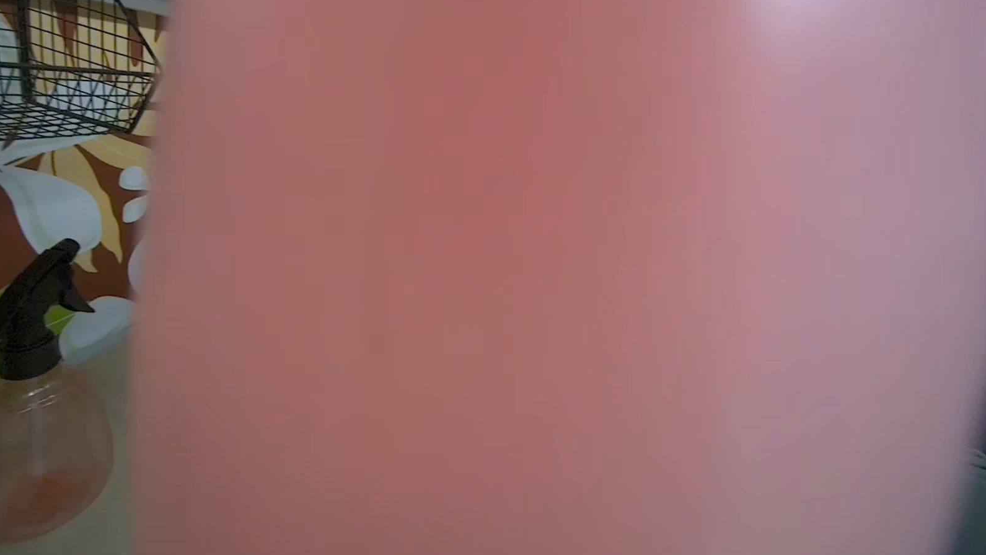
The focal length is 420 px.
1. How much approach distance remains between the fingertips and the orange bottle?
13.7 centimetres.
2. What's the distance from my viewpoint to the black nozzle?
29.2 centimetres.
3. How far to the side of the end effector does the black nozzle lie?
Left by 30.3 centimetres.
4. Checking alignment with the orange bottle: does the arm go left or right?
Left.
